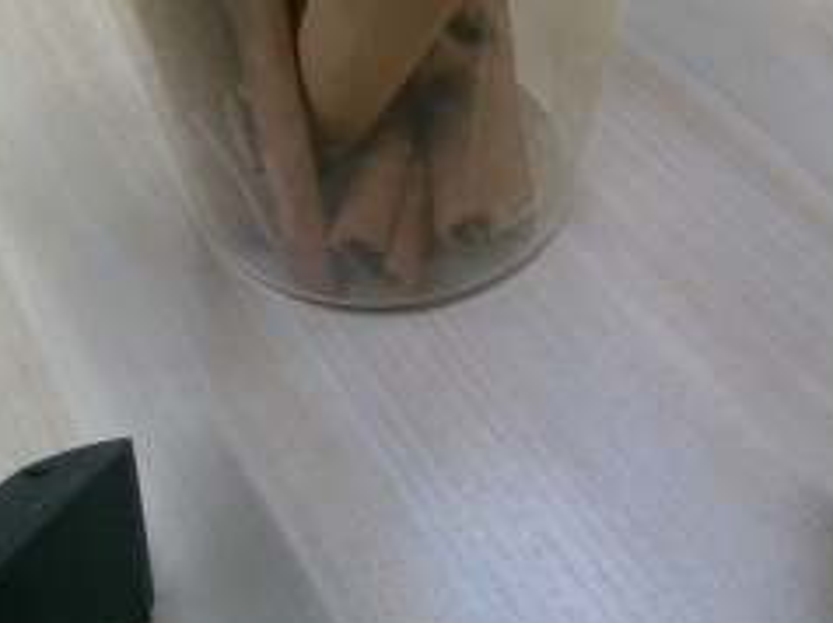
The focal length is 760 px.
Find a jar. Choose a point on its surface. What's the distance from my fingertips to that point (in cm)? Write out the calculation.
Where the fingertips would meet: pixel (507, 463), depth ≈ 11.2 cm
Jar: pixel (379, 120), depth ≈ 9.4 cm
Forward = object depth − fingertip depth = 9.4 − 11.2 = -1.8 cm
Right of the fingertips ≈ -1.7 cm
Down from the fingertips ≈ -4.3 cm
Total distance = √(forward² + right² + down²) = √((-1.8)² + (-1.7)² + (-4.3)²) = 5.0 cm
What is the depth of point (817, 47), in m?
0.144
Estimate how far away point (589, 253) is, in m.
0.121
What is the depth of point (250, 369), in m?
0.112
